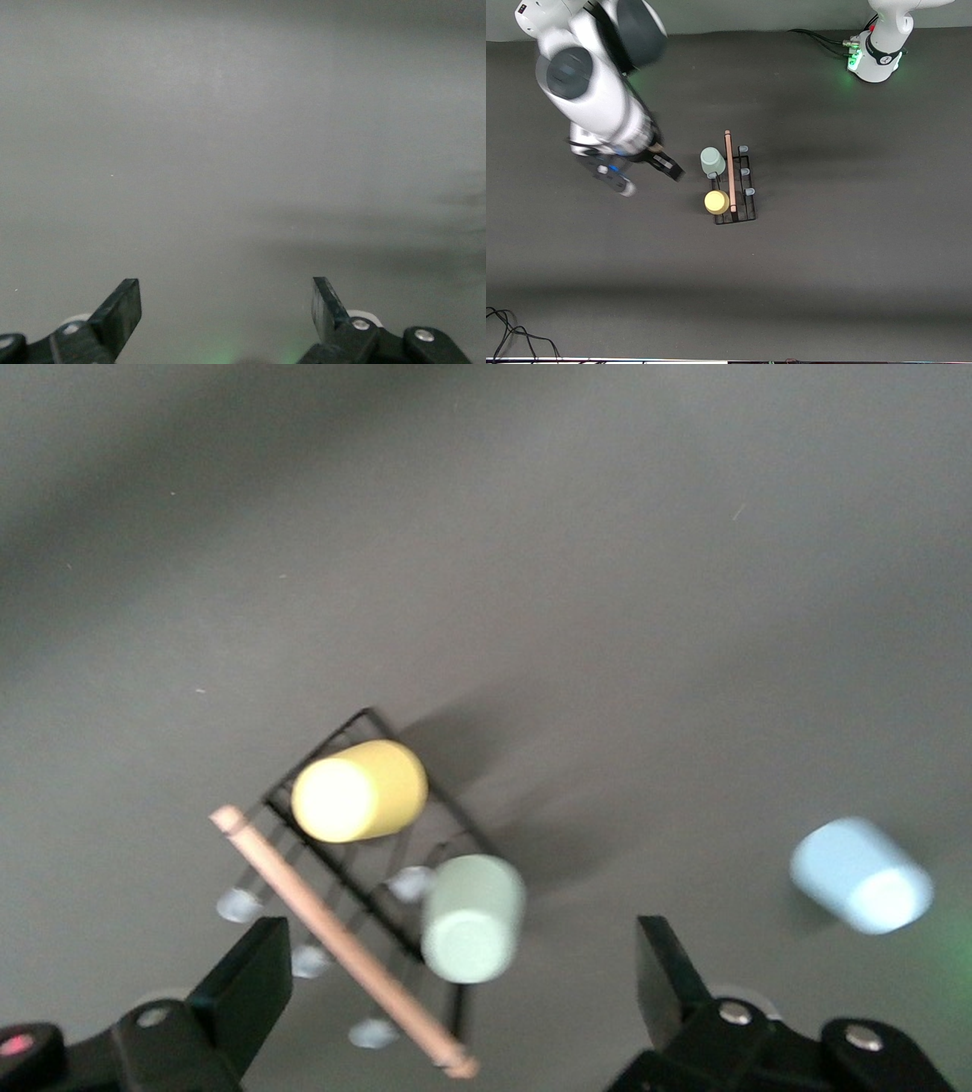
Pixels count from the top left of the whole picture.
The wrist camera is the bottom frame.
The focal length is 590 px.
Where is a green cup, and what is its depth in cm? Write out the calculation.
Pixel: (471, 916)
Opposite edges: (473, 853), (473, 984)
Span in pixels = 984 − 853 = 131 px
True span ≈ 9.8 cm
Distance from the camera = focal length × true span / span in pixels = 590 × 9.8 / 131 = 44.1 cm
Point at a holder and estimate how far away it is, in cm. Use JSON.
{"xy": [357, 865], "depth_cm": 56.5}
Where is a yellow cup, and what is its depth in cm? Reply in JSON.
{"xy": [357, 791], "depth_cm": 39.2}
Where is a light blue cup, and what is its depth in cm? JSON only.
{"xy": [862, 877], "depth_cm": 47.8}
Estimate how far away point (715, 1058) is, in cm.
9.2
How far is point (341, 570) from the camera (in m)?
0.503
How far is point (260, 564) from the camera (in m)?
0.502
